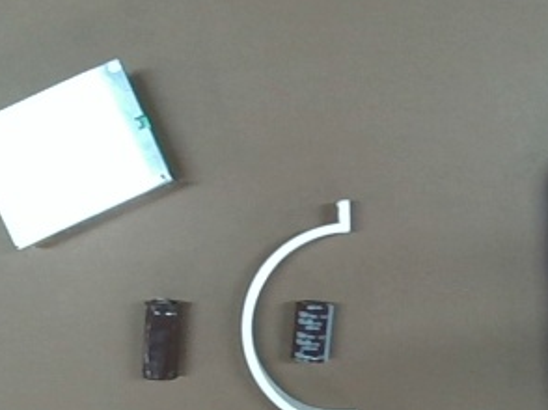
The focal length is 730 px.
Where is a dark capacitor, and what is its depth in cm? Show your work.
Pixel: (310, 330)
Opposite edges: (311, 362), (314, 301)
Size in the image = sqrt((314 - 311)^2 + (362 - 301)^2) = 61 px
Real size: about 4.8 cm
Distance = focal length * real size / size in the image = 730 * 4.8 / 61 = 57.4 cm
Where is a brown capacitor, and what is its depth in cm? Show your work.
Pixel: (157, 338)
Opposite edges: (160, 380), (165, 298)
Size in the image = sqrt((165 - 160)^2 + (380 - 298)^2) = 82 px
Real size: about 6.5 cm
Distance = focal length * real size / size in the image = 730 * 6.5 / 82 = 57.9 cm
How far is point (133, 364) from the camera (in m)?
0.598
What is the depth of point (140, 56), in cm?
57.1
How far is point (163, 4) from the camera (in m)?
0.567
